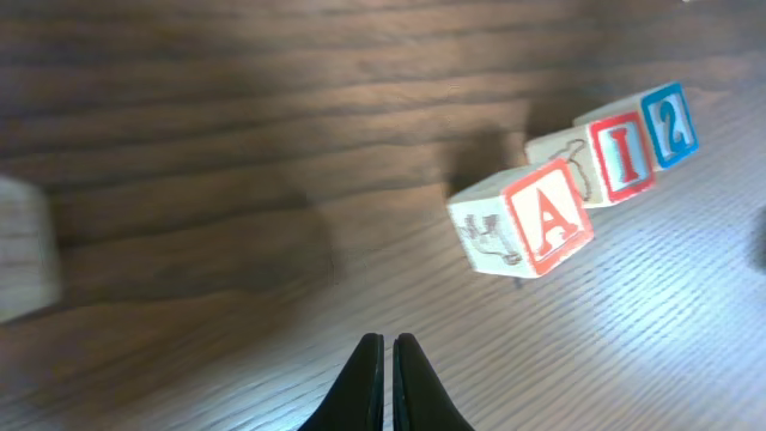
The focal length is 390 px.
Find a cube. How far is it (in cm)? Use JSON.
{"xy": [520, 217], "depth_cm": 11.7}
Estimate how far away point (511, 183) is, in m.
0.117
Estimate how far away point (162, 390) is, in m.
0.102
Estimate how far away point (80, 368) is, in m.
0.095
